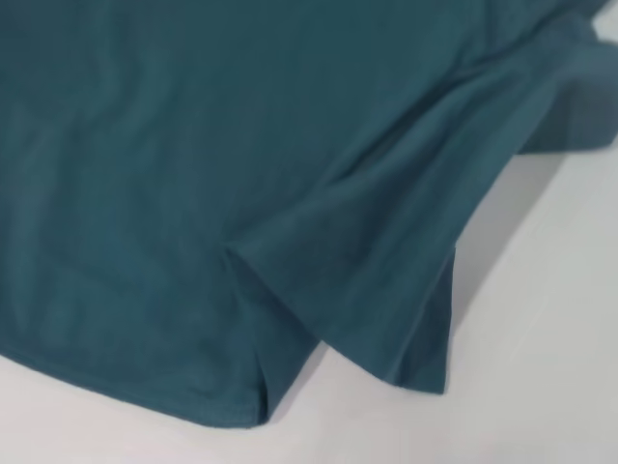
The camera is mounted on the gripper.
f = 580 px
1. Tell me if the spot at pixel <47, 99> is beyond 0.1 metres from the camera. (yes/no)
Yes.
2. Camera-to-spot at pixel <50, 449> range (m)? Leave out the unit.
0.221
3. Based on this photo, what's the distance between the spot at pixel <386, 202> and the spot at pixel <558, 396> (m)? Leave out the unit.
0.110
4. Distance of the spot at pixel <333, 370> from the lens (m)? Leave out the unit.
0.242
5. Depth reading at the spot at pixel <386, 202> (m)? Leave out the unit.
0.254
6. Distance of the spot at pixel <377, 228> from the lens (m)? Leave out the unit.
0.252
7. Give the depth of the spot at pixel <135, 265> relative to the camera. In m, please. Leave out the unit.
0.241
